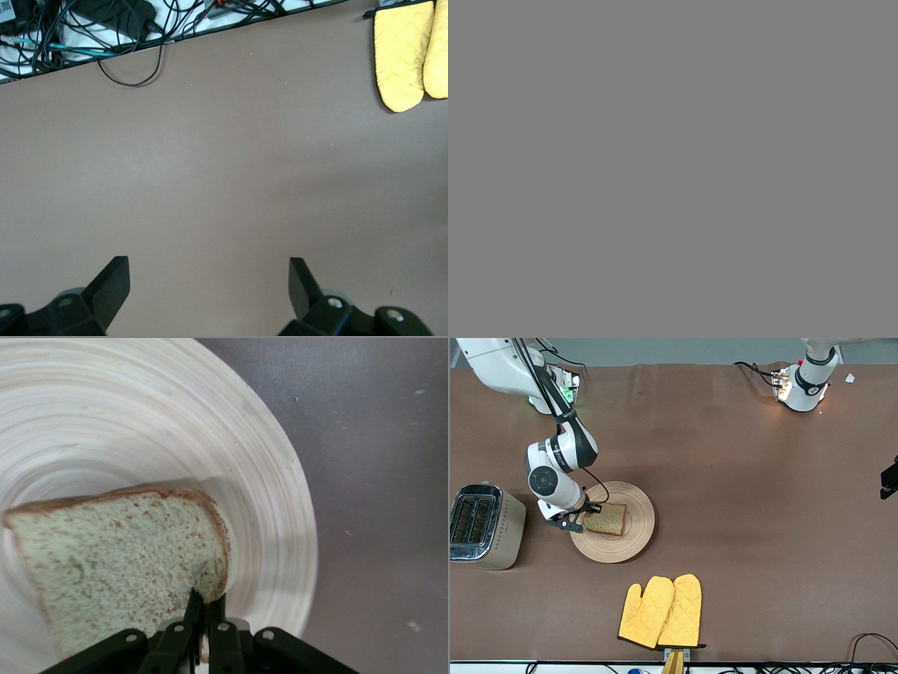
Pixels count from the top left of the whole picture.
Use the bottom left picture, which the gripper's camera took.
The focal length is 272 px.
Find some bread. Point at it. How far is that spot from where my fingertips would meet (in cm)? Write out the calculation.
Where the fingertips would meet: at (208, 605), depth: about 16.4 cm
Bread: at (119, 555), depth: about 16.1 cm
Forward = object depth - fingertip depth = 16.1 - 16.4 = -0.3 cm
Right of the fingertips: about -5.2 cm
Down from the fingertips: about -3.1 cm
Straight-line distance = sqrt(forward^2 + right^2 + down^2) = sqrt((-0.3)^2 + (-5.2)^2 + (-3.1)^2) = 6.1 cm
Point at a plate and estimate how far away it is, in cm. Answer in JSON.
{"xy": [176, 430], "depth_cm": 17.0}
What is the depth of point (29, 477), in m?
0.176
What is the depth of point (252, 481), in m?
0.176
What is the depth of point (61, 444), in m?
0.171
